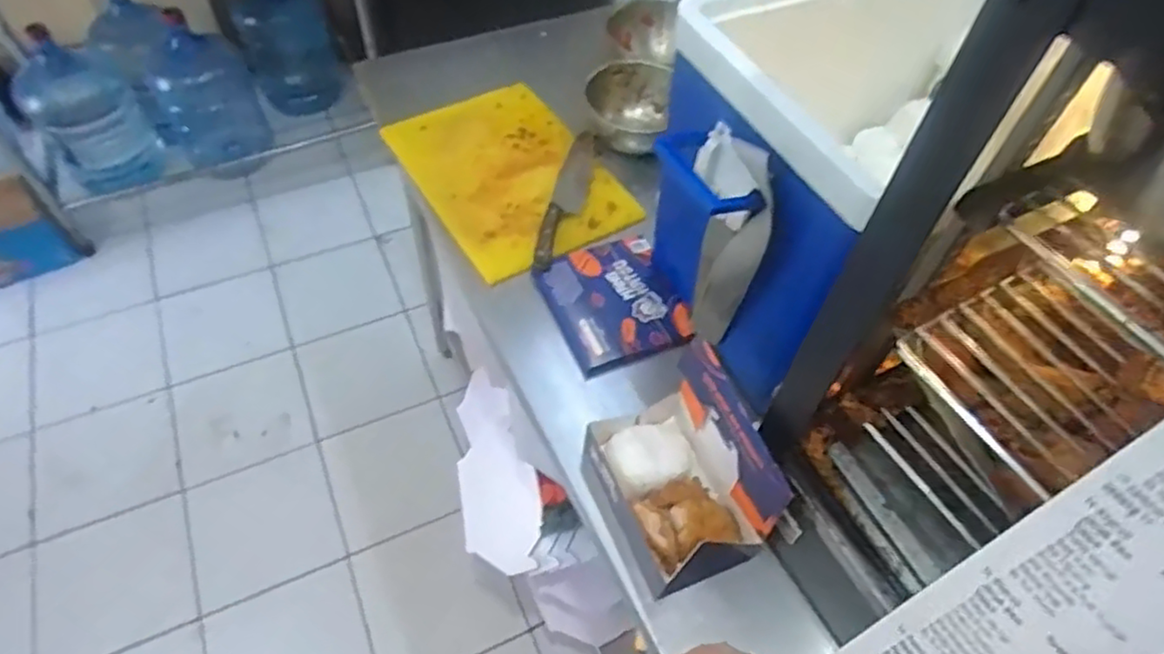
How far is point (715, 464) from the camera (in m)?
0.587
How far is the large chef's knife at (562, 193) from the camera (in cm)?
95.7
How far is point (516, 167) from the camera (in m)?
0.980
